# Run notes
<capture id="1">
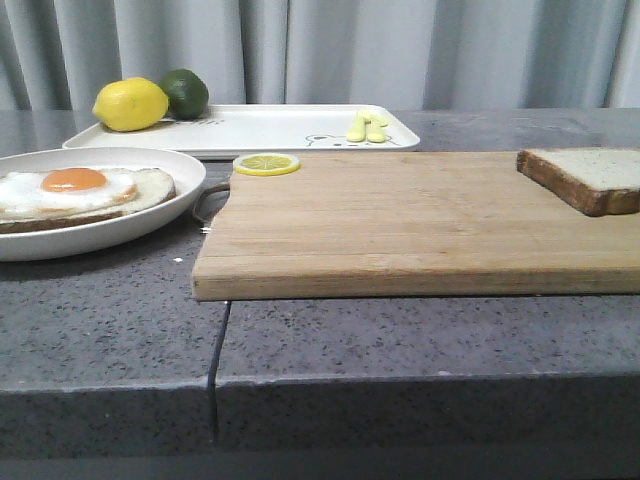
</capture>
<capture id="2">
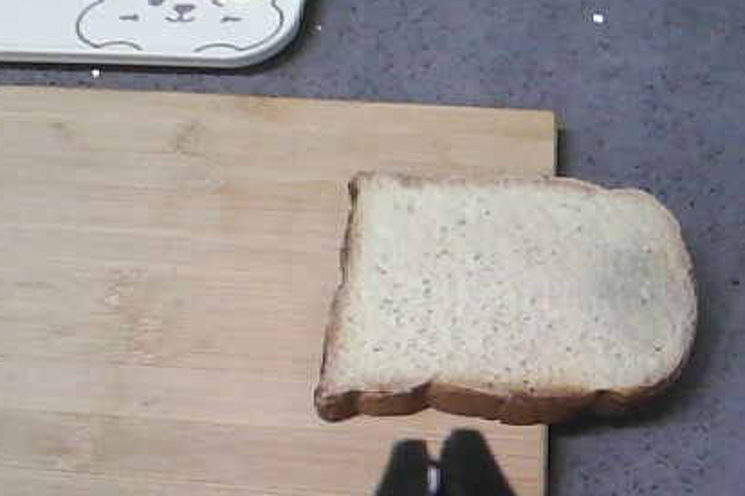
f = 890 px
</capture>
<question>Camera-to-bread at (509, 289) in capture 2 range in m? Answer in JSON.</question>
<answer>{"result_m": 0.34}</answer>
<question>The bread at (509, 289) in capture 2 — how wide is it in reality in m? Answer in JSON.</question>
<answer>{"result_m": 0.14}</answer>
